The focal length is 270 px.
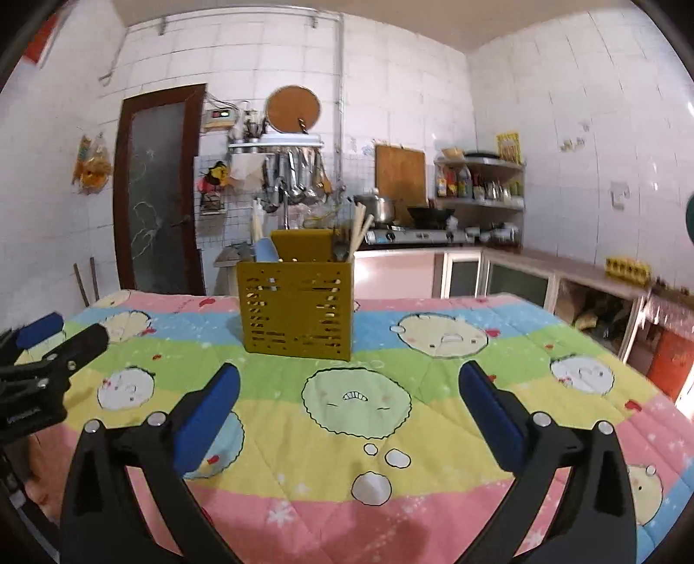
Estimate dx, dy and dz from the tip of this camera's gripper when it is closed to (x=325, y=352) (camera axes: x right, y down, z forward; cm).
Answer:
(-3.2, 5.4, 21.9)

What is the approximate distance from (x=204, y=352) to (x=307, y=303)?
0.172 metres

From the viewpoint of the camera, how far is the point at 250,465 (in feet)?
0.560

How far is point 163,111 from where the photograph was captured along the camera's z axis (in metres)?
1.172

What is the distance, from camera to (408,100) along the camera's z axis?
1735mm

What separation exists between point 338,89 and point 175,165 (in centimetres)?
123.4

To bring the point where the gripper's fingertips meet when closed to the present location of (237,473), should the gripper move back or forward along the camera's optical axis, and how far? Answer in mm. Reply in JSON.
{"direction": "forward", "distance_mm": 32}

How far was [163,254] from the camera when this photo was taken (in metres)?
1.445

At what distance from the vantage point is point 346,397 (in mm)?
265

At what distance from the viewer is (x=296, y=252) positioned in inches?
15.61

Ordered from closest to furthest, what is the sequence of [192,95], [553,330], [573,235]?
[553,330] → [192,95] → [573,235]

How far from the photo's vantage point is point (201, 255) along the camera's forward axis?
1525 mm

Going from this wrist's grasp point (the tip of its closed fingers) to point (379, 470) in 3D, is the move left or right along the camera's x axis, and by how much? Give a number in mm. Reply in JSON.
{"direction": "right", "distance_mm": 24}

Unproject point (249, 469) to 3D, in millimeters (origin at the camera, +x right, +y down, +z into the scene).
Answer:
(-79, 149, 167)

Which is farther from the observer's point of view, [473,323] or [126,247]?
[126,247]

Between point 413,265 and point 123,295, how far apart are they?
4.439 ft

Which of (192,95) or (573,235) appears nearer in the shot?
(192,95)

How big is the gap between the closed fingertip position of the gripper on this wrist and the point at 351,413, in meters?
0.143

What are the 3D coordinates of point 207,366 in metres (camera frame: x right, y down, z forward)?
(-0.186, 0.108, 0.306)

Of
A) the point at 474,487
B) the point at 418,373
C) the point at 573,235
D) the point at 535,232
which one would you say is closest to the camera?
the point at 474,487

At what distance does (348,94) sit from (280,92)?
491 millimetres

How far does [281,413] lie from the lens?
0.238 metres

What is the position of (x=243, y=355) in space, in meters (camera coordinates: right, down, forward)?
(-0.145, 0.098, 0.341)

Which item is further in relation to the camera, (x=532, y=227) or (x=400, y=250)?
(x=532, y=227)

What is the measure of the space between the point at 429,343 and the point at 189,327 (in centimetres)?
39.6

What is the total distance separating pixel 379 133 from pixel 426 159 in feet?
1.462

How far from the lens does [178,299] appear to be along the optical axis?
53.4 centimetres
